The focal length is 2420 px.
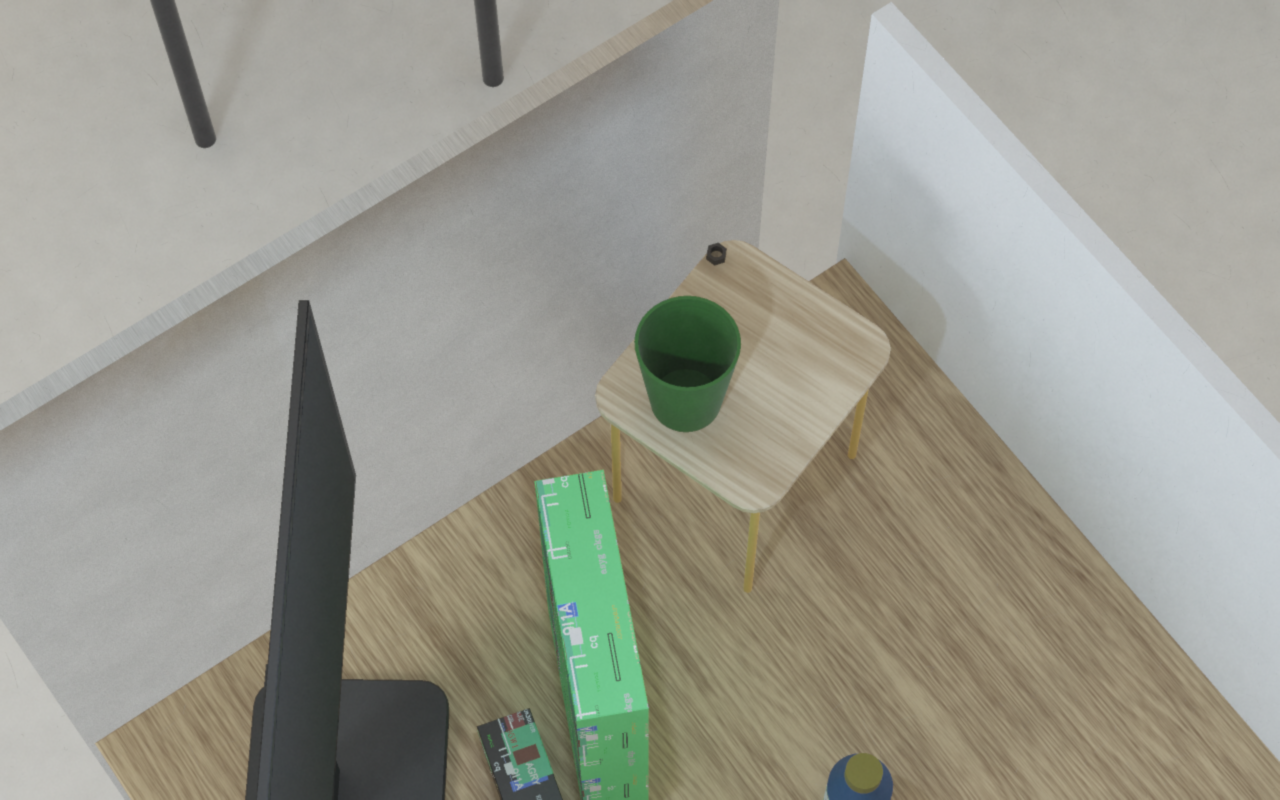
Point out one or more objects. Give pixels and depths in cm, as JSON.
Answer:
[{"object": "nut", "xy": [716, 259], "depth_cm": 203.9}, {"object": "bottle", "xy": [859, 779], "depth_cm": 194.3}]

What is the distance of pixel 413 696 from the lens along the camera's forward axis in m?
2.098

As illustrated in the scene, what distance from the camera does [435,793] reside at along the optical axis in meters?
2.060

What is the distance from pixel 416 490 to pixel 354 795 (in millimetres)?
492

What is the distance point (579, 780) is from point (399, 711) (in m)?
0.183

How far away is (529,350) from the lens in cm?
239.3

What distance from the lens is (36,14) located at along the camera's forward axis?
320.6 cm

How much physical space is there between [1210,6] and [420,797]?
1.715 meters

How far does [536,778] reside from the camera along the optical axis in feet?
6.676

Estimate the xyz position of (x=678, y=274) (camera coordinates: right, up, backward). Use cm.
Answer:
(3.9, 12.8, -247.4)

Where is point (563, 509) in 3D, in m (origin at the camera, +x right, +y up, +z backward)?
(-0.059, -0.085, -1.877)

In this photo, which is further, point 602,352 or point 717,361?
point 602,352

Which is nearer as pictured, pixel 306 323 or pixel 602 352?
pixel 306 323

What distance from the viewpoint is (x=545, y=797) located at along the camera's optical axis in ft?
6.652

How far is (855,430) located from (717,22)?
37.9cm

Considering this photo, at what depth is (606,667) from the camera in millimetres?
1821

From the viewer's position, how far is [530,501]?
218.8cm

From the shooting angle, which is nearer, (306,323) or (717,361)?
(306,323)
